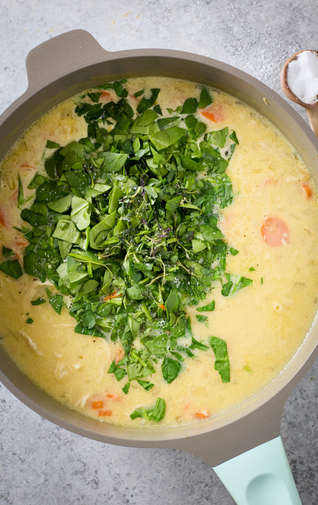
<question>Please compute the straight-line distance between the chopped spinach leaf located at [221, 358] and the surface at [38, 377].</question>
<answer>about 0.141 meters</answer>
<question>Please compute the straight-line distance between the surface at [105, 183] and the surface at [68, 227].</question>
<answer>about 0.043 meters</answer>
<question>Are the camera and the chopped spinach leaf located at [221, 358] separated by more than 0.2 meters?</question>
<answer>yep</answer>
